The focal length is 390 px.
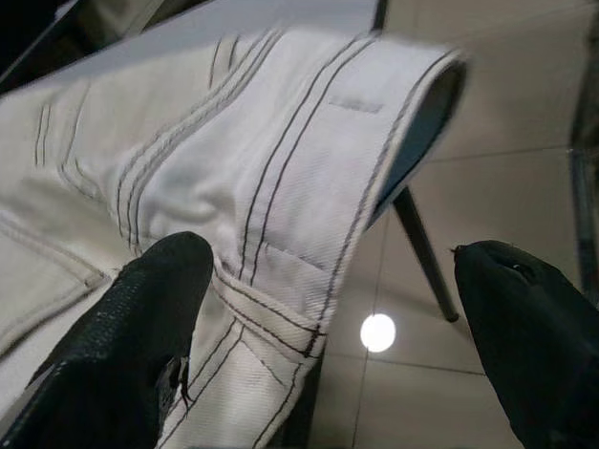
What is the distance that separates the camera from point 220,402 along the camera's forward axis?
106 millimetres

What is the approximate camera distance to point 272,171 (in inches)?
4.42

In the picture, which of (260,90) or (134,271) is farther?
(260,90)

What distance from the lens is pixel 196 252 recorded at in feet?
0.308

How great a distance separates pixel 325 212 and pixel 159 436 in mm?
60

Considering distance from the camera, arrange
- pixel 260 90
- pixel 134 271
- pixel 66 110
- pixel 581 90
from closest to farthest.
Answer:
1. pixel 134 271
2. pixel 260 90
3. pixel 66 110
4. pixel 581 90

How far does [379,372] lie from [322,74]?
79.2cm

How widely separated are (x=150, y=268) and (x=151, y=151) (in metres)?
0.076

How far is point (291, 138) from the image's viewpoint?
0.116 m

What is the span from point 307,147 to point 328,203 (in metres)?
0.021

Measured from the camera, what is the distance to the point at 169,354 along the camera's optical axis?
0.073 meters

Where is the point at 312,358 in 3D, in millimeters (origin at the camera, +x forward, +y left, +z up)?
(97, -3, -34)

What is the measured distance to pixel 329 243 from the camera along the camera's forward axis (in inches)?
3.80

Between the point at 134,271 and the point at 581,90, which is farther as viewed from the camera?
the point at 581,90

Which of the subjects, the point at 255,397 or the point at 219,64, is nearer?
the point at 255,397

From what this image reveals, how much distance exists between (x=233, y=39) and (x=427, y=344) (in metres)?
0.778

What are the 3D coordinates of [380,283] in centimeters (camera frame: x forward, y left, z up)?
(86.9, -18.0, -13.2)

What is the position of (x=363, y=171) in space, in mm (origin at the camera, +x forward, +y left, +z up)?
(100, -16, 14)

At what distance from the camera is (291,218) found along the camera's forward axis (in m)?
0.104

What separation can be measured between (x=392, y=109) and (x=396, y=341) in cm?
79.5

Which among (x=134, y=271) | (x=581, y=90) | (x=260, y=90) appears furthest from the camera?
(x=581, y=90)

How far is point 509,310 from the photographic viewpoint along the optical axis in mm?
76

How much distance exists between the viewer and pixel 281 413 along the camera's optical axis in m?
0.101
